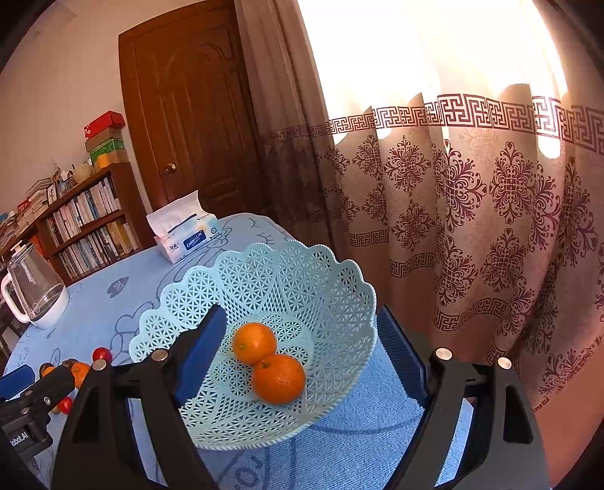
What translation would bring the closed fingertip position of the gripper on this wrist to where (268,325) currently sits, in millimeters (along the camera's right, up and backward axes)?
(-32, -43, -94)

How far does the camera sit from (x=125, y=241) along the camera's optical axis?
1.075 m

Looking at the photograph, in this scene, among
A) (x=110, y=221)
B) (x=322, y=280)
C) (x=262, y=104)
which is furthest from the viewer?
(x=110, y=221)

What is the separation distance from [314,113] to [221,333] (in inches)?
38.85

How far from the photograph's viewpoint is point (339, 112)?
0.626 metres

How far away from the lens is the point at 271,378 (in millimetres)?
139

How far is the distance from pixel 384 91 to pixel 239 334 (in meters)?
0.553

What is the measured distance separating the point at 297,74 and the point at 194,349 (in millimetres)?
1074

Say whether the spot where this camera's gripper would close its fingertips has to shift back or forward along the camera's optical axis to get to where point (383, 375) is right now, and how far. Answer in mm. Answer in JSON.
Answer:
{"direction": "forward", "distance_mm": 21}

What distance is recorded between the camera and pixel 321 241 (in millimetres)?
1141

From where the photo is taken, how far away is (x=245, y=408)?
5.77 inches

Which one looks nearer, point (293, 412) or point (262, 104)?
point (293, 412)

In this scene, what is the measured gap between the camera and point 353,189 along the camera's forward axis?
73.0cm

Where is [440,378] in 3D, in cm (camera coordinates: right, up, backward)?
(4.6, -4.3, -5.7)

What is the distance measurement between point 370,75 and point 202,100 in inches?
42.41

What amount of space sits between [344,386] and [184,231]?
15.70 inches

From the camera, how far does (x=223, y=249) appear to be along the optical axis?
0.400m

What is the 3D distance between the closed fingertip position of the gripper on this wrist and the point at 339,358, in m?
0.062

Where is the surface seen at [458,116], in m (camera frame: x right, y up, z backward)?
(0.222, 0.183, -0.230)

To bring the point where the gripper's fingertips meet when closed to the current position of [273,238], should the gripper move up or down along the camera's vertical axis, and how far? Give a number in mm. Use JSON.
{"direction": "up", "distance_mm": 52}

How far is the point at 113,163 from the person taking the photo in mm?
878

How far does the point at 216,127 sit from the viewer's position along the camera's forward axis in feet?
3.896

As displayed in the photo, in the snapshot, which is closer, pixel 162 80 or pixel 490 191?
pixel 490 191

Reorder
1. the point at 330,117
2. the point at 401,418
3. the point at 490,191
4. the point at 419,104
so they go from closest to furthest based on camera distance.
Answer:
the point at 401,418
the point at 490,191
the point at 419,104
the point at 330,117

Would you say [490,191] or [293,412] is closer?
[293,412]

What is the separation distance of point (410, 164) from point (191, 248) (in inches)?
20.48

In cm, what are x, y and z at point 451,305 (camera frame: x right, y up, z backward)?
(29.6, -11.3, -37.3)
